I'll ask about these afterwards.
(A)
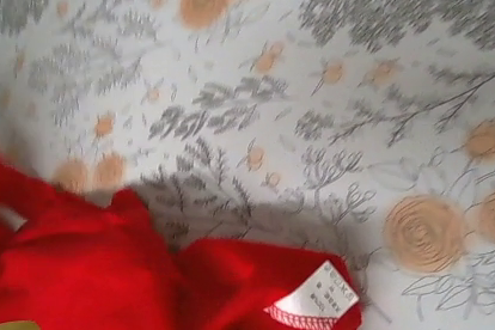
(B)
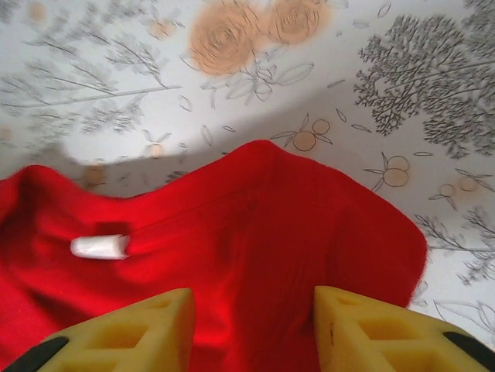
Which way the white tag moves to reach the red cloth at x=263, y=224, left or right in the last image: right.
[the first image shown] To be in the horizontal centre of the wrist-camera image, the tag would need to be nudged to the left.
